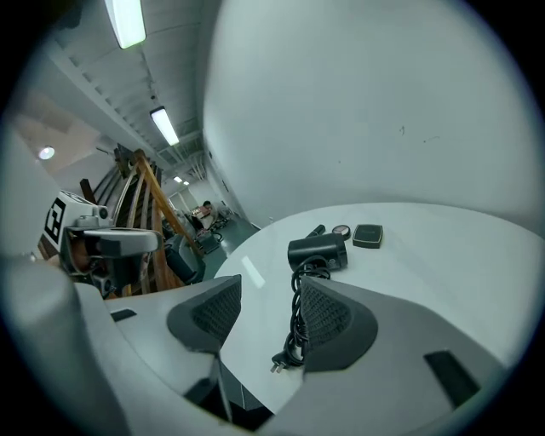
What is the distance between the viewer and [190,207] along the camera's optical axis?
3.930 meters

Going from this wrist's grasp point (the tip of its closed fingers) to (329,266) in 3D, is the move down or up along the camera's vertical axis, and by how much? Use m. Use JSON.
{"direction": "down", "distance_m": 0.047}

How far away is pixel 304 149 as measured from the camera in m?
0.556

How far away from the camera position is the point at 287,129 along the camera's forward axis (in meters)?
0.569

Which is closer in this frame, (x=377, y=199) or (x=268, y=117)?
(x=377, y=199)

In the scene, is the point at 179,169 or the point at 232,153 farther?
the point at 179,169

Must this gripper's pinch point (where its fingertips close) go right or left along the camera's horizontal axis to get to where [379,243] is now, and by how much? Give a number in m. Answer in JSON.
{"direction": "right", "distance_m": 0.244}

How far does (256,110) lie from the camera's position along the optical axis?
25.84 inches

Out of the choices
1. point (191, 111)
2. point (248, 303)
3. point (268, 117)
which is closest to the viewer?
point (248, 303)

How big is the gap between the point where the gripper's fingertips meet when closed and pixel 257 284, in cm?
24.2

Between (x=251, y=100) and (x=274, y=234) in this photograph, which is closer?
(x=274, y=234)

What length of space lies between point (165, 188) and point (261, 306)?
15.920 feet

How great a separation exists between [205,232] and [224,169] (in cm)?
126.1

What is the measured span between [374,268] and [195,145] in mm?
4144

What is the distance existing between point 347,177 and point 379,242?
31.2 cm

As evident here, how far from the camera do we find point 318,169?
0.559m

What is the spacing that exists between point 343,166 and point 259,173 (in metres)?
0.794

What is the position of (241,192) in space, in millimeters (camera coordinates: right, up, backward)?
(-494, 368, -2005)

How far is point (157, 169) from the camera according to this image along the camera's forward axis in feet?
8.463

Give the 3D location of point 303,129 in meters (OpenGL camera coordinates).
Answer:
(0.138, 0.379, -0.495)

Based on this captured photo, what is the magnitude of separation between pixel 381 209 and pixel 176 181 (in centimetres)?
493.3

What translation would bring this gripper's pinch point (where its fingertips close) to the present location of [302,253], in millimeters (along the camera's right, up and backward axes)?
(68, -22, -139)

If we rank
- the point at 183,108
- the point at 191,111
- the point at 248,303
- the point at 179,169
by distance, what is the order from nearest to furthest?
the point at 248,303
the point at 183,108
the point at 191,111
the point at 179,169

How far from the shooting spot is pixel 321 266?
0.734 ft

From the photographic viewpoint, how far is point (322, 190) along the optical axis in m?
0.603

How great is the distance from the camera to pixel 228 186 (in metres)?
2.737

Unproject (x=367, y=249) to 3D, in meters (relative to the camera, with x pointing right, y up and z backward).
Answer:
(0.220, -0.077, -0.252)
